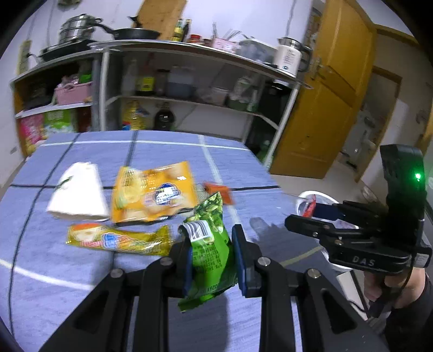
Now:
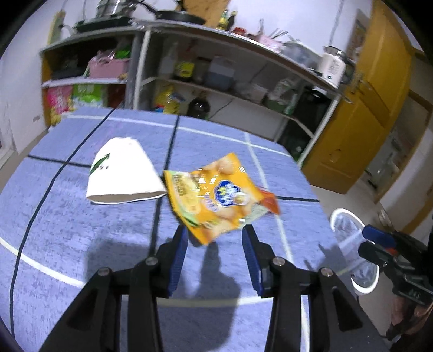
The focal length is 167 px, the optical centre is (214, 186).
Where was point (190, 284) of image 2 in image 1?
hidden
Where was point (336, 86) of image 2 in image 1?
[294, 75]
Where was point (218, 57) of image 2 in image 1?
[176, 67]
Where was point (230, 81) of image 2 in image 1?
[190, 88]
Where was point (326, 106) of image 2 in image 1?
[287, 97]
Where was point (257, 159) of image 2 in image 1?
[211, 157]
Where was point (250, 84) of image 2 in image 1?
[210, 88]
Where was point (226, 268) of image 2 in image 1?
hidden
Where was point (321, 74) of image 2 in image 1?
[276, 66]
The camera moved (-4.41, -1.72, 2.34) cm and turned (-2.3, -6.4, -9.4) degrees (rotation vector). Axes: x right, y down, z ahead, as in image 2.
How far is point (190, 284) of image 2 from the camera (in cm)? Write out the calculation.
Match in image 1: hidden, so can't triangulate
Depth ≈ 13.6 cm
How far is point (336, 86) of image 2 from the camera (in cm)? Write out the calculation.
Match in image 1: (294, 75)
Lens distortion: too large to triangulate
Depth ≈ 57.9 cm
